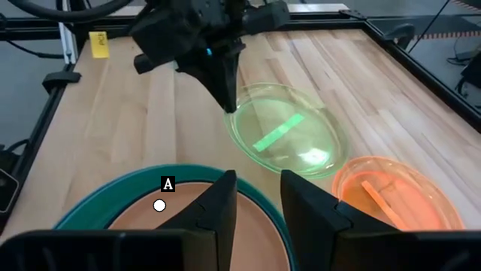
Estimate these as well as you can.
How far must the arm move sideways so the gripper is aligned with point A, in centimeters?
9.8 cm left
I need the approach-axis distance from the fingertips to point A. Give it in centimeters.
approx. 12.8 cm
